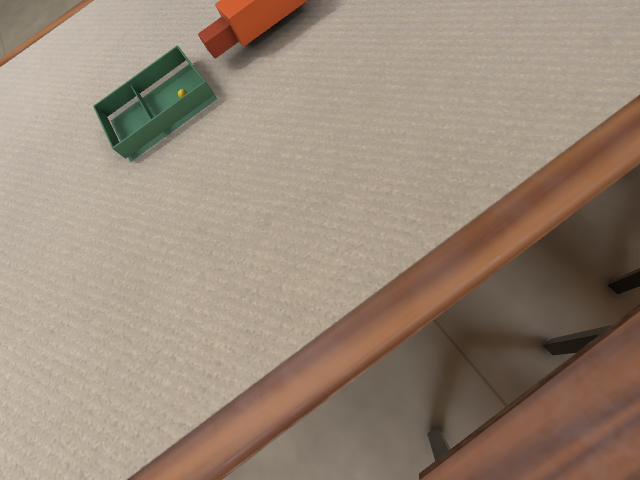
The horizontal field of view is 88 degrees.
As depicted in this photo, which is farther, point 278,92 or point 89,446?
point 278,92

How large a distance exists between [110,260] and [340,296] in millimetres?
308

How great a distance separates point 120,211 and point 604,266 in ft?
3.925

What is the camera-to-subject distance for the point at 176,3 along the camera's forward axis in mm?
611

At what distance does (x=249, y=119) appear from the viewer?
45.8 cm

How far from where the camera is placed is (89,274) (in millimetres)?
428

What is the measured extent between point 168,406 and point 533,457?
1.644ft

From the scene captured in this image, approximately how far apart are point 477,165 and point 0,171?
29.05 inches

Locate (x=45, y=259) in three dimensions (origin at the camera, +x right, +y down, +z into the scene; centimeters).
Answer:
(-38.1, 2.7, 45.7)

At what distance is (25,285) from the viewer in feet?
1.471

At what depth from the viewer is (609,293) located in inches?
35.98

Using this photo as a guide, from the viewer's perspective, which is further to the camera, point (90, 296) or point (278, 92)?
point (278, 92)

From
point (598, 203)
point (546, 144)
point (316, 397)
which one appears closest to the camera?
point (316, 397)

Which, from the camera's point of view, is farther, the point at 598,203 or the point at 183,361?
the point at 598,203

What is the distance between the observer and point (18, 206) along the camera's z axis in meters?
0.512

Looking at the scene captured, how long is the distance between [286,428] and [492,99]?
41.4 cm

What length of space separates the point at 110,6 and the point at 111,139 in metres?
0.406

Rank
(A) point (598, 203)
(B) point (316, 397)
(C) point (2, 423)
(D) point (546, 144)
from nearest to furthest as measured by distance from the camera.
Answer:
(B) point (316, 397), (D) point (546, 144), (C) point (2, 423), (A) point (598, 203)

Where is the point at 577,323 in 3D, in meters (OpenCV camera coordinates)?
(0.709, 0.230, 0.907)

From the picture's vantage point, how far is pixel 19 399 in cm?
38.5

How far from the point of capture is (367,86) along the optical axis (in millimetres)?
427

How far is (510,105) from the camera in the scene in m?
0.367

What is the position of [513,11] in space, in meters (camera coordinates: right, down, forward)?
(0.243, -0.286, 0.413)
